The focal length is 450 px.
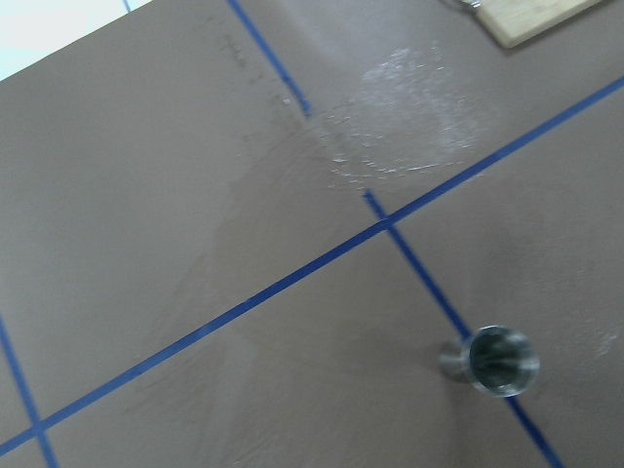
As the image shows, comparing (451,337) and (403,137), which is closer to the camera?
(451,337)

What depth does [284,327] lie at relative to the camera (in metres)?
0.447

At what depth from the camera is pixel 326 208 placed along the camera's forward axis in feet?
1.567

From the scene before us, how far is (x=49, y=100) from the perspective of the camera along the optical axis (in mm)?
542

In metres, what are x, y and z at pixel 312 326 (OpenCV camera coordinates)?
(0.000, 0.088, 0.445)

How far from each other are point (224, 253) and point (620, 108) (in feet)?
1.468

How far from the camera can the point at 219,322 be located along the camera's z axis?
45.4 cm

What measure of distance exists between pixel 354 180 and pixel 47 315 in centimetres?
35.1

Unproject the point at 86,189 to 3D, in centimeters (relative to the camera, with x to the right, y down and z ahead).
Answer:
(-25.3, -5.2, 50.6)

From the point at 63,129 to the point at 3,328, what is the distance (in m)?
0.231

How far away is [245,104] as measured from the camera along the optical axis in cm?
51.9

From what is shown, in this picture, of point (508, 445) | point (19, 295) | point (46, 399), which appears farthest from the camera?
point (19, 295)

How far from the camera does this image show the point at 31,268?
19.15 inches

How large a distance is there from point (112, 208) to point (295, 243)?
208 mm

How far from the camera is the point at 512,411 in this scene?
41.0 cm

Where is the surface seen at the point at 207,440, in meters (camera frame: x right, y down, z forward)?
(-0.099, 0.191, 0.425)

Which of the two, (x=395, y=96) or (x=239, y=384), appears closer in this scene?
(x=239, y=384)

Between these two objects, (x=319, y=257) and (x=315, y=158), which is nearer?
(x=319, y=257)

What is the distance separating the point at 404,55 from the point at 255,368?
14.97 inches

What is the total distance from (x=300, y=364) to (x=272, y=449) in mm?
81

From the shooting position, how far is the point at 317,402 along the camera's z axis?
1.397 feet

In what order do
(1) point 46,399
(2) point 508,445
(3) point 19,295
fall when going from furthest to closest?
(3) point 19,295 → (1) point 46,399 → (2) point 508,445

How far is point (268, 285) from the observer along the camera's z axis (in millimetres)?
460
